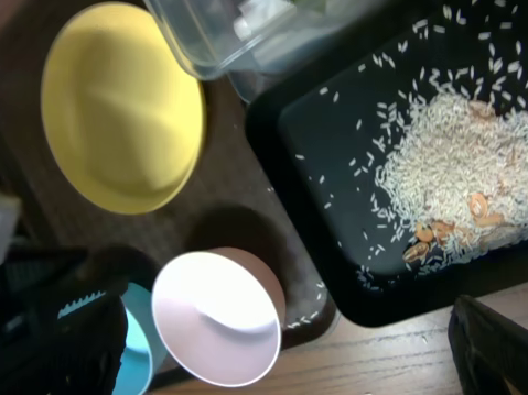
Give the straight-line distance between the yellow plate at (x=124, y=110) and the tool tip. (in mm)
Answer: 312 millimeters away.
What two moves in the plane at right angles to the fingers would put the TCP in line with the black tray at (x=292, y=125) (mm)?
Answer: Go 6 millimeters to the right and 2 millimeters up.
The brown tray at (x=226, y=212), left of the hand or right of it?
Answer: Easy: left.
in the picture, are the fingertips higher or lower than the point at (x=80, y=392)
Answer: In the picture, the fingertips appear higher than the point at (x=80, y=392).
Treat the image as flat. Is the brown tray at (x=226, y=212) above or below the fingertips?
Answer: In the image, the brown tray at (x=226, y=212) is above the fingertips.
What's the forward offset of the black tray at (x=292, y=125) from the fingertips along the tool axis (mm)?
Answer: That'd be 214 millimeters.
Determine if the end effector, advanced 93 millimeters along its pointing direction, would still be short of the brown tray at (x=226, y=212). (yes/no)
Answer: yes
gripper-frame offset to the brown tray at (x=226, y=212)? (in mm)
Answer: In the tool frame, the offset from the fingertips to the brown tray at (x=226, y=212) is 53 millimeters to the left, 78 millimeters down and 216 millimeters forward.
